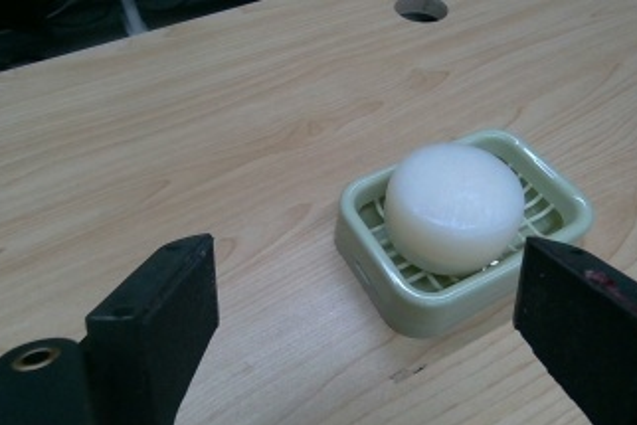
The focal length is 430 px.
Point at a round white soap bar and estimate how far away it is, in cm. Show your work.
Location: (454, 208)
Endpoints: (387, 198), (523, 221)
Apparent size = √((523 − 387)² + (221 − 198)²) = 138 px
Physical size ≈ 6.5 cm
Depth = focal length × physical size ÷ apparent size = 430 × 6.5 ÷ 138 = 20.3 cm
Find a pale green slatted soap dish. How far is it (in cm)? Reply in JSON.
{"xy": [370, 250], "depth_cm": 20.7}
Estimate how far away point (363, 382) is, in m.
0.203
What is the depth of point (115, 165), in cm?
27.7
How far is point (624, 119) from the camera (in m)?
0.313
